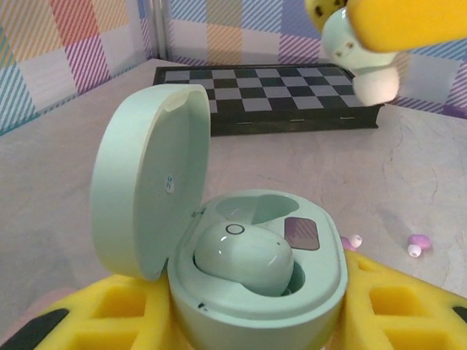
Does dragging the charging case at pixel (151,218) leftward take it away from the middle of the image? yes
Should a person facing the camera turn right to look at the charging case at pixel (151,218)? yes
